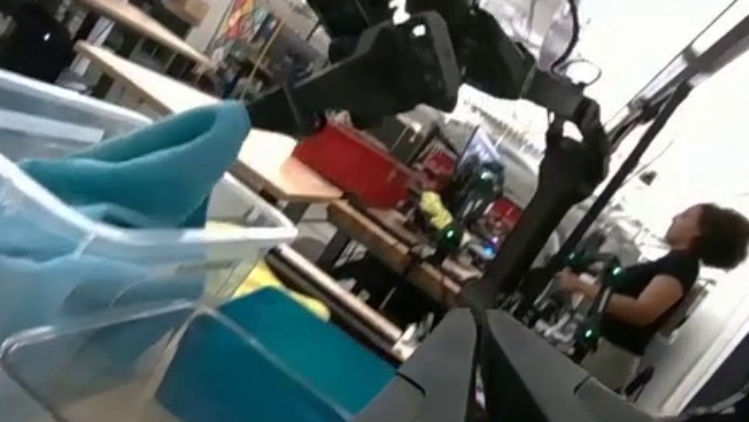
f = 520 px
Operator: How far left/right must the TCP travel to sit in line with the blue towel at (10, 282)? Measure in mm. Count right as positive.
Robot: -218
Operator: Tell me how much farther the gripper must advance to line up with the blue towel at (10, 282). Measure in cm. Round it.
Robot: 13
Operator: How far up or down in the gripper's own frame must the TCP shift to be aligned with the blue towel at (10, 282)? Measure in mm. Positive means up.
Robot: -47
